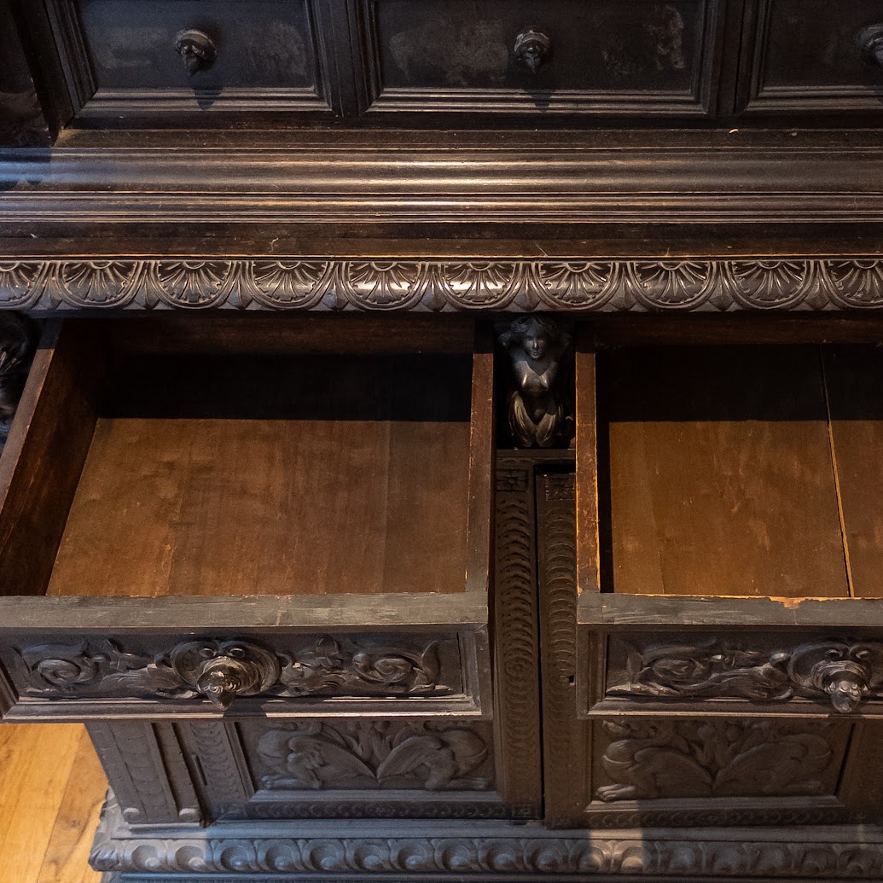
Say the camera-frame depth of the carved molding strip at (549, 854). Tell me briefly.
2.31 m, roughly.
